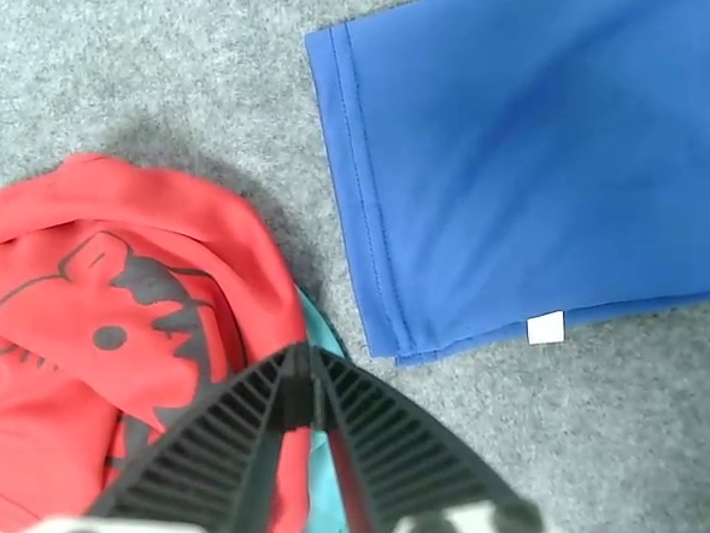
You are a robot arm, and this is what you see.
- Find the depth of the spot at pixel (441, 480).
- 8.7 cm
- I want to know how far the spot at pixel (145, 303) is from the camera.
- 19.9 cm
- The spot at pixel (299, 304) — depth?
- 22.2 cm
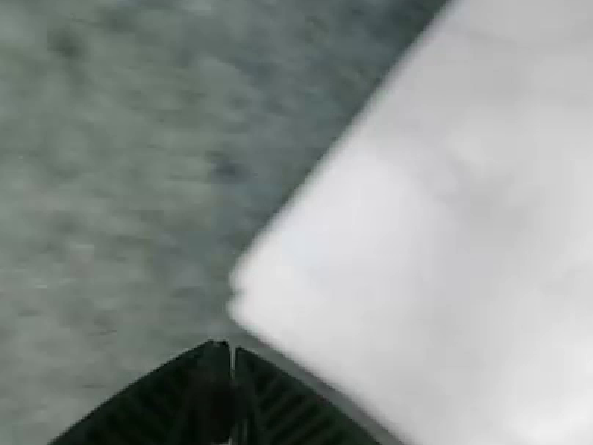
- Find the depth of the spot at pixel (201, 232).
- 21.1 cm
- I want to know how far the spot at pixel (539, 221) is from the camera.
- 19.1 cm
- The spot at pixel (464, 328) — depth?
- 19.8 cm
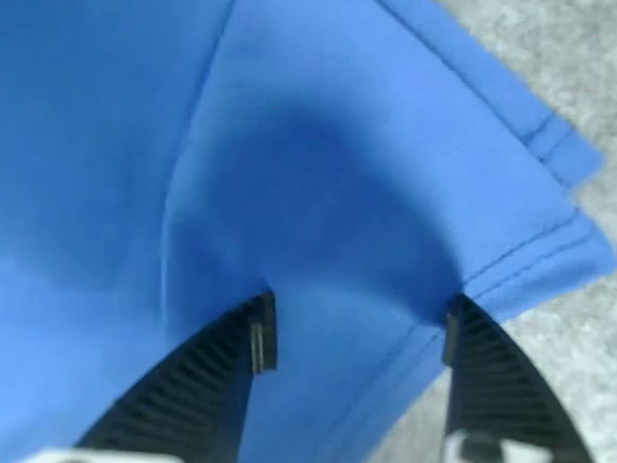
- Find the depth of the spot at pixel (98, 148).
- 10.5 cm
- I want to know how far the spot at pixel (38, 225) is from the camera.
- 11.3 cm
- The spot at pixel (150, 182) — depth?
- 11.0 cm
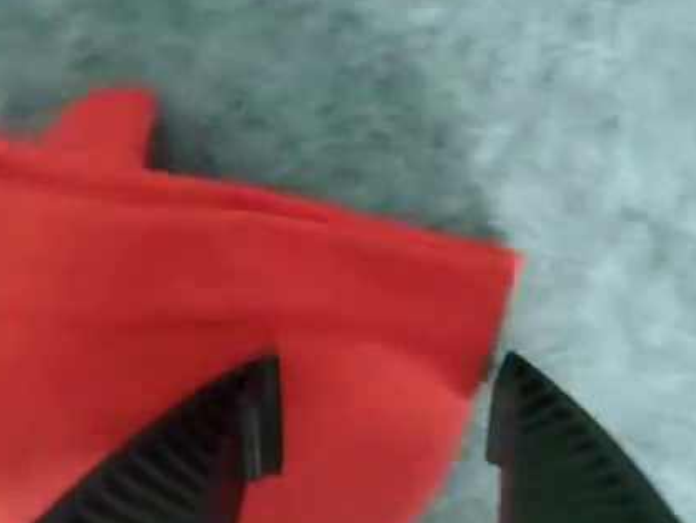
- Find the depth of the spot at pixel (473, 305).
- 11.8 cm
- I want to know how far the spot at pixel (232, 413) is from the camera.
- 11.2 cm
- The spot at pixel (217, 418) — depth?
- 11.0 cm
